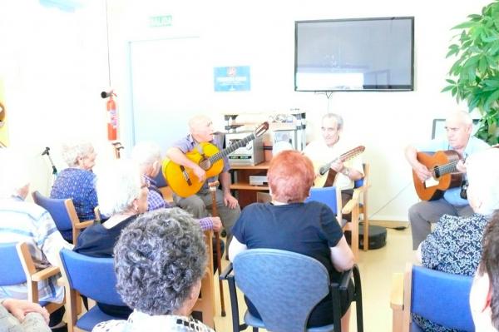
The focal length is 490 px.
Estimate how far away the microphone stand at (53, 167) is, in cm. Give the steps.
Opposite edges: (45, 147), (55, 179)
True size ≈ 29.1 cm
Size in the image = √((55 - 45)² + (179 - 147)²) = 34 px
Distance = focal length · true size / size in the image = 490 · 29.1 / 34 = 419.4 cm
